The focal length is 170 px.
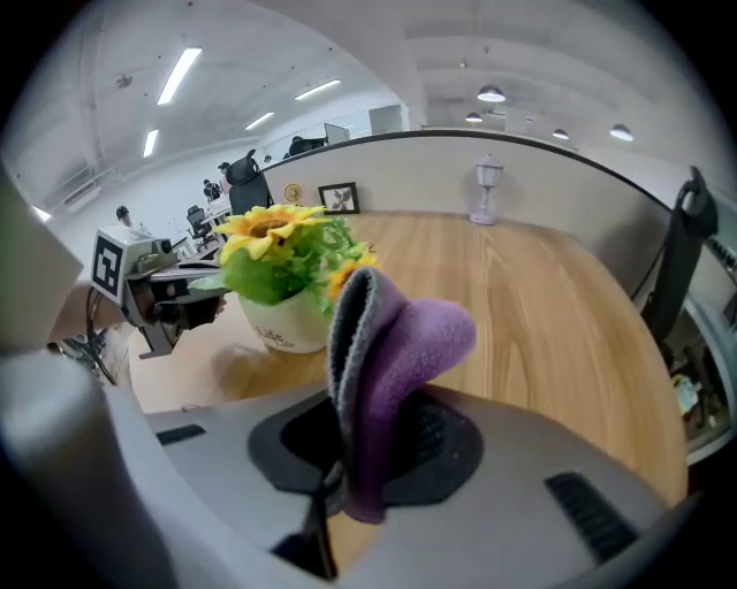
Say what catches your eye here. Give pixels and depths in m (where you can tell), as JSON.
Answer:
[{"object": "folded purple cloth", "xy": [397, 346], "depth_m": 0.073}, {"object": "white pot", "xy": [283, 322], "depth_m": 0.162}, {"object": "small white lamp", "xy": [486, 191], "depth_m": 0.384}, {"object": "black stand", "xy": [685, 247]}]

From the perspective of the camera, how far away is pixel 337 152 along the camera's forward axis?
0.500m

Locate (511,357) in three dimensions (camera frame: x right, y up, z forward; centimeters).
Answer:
(16.0, -7.3, 15.3)

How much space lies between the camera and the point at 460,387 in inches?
5.68

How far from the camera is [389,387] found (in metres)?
0.068

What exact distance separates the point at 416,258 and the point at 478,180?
0.321 m

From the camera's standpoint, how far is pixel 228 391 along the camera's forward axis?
16.4cm

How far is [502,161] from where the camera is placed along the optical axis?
34.9cm

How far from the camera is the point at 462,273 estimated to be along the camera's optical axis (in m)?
0.273

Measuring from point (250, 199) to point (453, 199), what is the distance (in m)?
1.075

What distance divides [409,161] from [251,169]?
875 mm

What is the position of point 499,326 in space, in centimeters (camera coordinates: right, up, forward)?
(16.6, -4.4, 18.6)

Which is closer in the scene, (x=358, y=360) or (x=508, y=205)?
(x=358, y=360)

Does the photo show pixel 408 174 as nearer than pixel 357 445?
No

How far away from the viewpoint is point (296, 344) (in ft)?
0.609

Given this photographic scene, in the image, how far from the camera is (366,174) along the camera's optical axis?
0.524 meters

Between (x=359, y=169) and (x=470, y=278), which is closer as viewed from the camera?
(x=470, y=278)

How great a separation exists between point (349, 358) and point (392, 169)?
0.601 meters
